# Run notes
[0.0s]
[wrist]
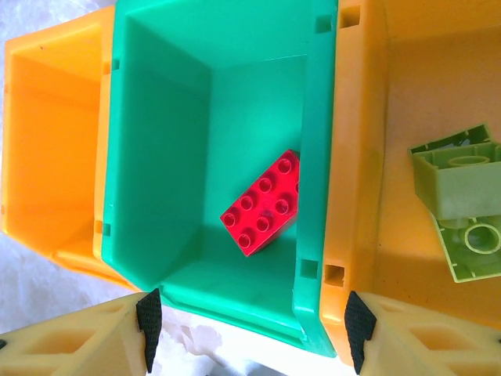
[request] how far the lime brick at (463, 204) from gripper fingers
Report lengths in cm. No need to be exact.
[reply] 8 centimeters
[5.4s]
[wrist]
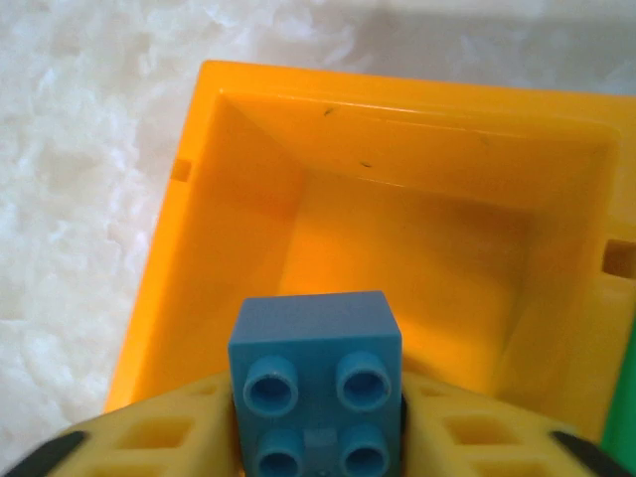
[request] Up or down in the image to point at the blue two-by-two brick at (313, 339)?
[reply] Up
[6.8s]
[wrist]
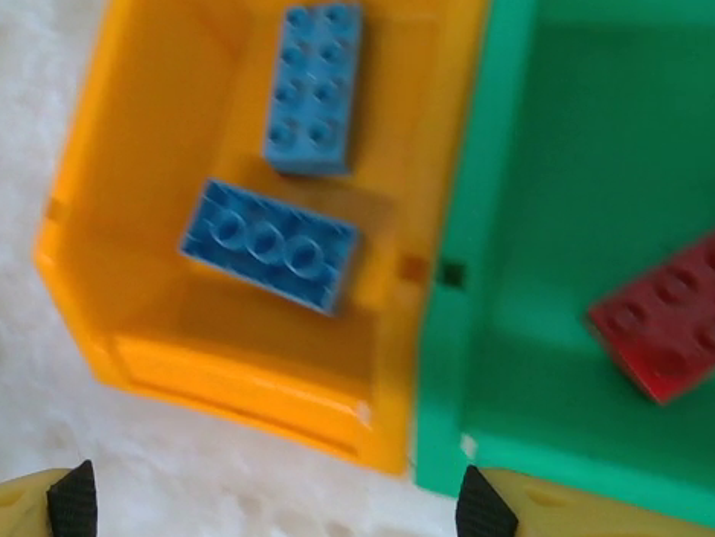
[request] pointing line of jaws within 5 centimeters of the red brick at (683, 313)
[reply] Nope
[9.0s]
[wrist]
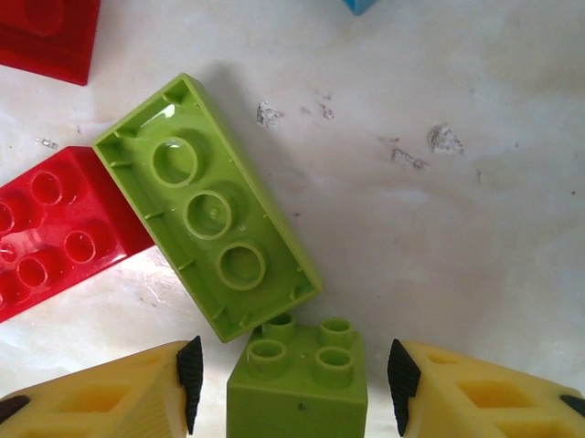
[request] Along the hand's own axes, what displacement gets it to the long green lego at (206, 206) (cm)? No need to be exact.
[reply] 2 centimeters to the left, 3 centimeters up, 2 centimeters forward
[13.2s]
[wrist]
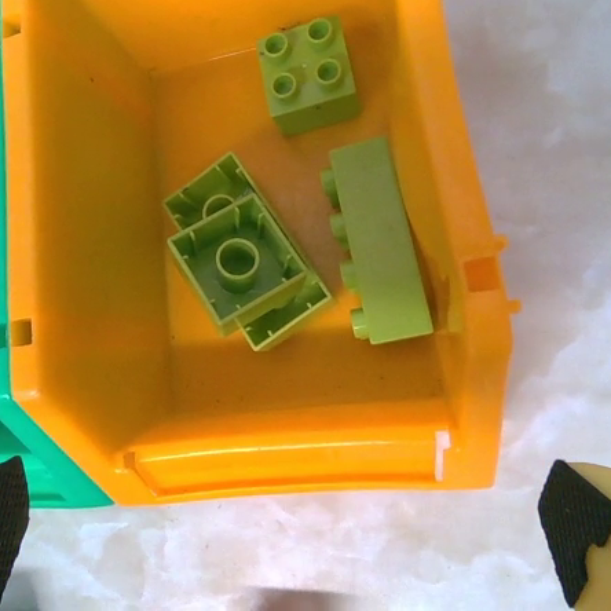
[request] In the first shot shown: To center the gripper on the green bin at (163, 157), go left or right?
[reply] Left
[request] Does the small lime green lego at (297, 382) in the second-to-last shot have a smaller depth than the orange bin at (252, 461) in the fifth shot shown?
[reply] Yep
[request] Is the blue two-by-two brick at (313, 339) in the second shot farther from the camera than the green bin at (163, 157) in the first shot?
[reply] Nope
